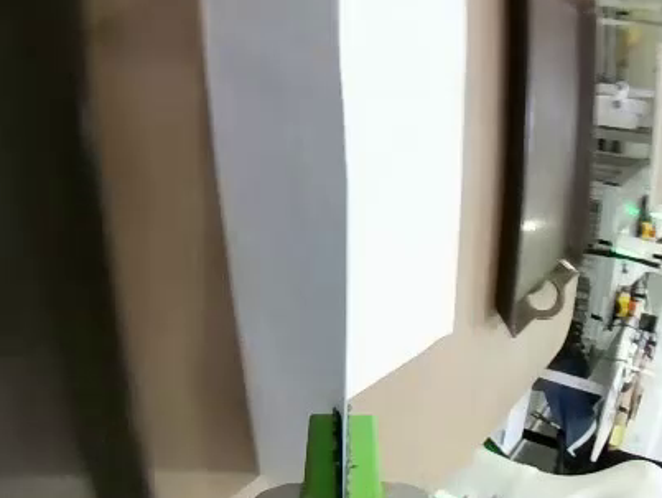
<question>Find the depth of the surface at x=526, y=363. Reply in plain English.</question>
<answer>It's roughly 76.3 cm from the lens.</answer>
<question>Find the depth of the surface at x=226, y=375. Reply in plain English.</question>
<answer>It's roughly 31.0 cm from the lens.</answer>
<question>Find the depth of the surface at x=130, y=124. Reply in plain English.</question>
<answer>It's roughly 23.6 cm from the lens.</answer>
